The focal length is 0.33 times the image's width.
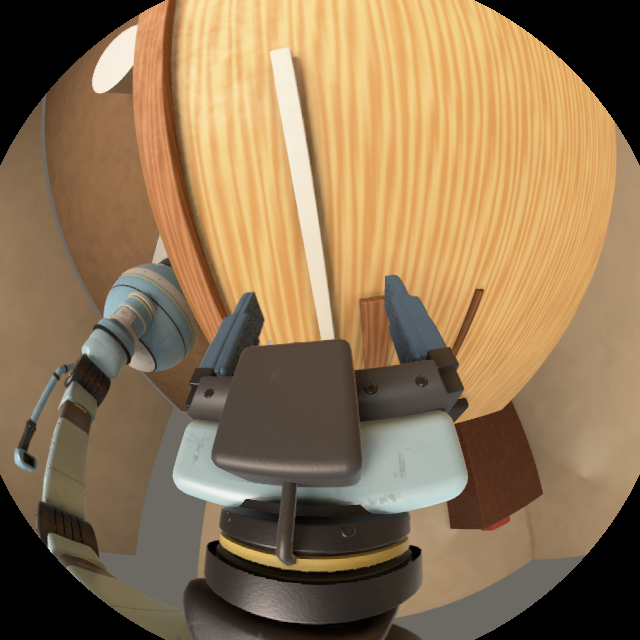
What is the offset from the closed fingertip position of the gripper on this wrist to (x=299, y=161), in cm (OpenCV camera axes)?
(-3.0, -20.9, 8.8)

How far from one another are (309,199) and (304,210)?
0.062ft

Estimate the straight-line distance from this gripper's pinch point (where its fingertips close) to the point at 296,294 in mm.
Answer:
272

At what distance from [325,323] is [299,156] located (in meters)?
0.311

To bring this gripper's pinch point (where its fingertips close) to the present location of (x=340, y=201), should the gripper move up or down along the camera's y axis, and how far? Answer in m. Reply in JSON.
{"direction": "up", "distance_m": 0.174}

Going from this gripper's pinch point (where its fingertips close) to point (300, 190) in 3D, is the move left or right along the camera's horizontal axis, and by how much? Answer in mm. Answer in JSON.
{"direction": "left", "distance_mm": 29}

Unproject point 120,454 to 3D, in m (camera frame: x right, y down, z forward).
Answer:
(-2.423, 1.634, 1.405)

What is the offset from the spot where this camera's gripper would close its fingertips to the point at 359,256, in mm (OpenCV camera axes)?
(70, -98, 210)

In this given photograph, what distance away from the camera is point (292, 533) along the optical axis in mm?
28

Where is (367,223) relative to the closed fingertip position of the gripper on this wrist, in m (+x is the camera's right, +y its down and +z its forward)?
(0.079, -0.146, 0.171)

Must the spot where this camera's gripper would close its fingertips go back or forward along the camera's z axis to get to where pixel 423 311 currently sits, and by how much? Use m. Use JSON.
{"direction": "back", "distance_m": 0.050}

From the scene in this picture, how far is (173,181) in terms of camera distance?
241 millimetres

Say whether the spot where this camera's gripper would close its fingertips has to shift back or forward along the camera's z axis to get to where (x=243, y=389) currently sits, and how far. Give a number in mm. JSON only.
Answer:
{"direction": "back", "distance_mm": 110}

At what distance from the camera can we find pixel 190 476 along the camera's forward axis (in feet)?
0.150

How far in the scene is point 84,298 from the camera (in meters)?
1.287

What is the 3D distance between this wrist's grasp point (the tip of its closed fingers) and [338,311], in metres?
0.293

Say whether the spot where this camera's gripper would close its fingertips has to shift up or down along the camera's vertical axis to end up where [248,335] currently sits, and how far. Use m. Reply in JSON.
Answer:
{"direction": "down", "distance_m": 0.026}

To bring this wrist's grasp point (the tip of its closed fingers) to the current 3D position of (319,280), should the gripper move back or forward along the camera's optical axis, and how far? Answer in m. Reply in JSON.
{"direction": "forward", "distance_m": 0.216}

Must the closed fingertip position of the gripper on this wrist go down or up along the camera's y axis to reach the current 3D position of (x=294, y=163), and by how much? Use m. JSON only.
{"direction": "up", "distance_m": 0.207}
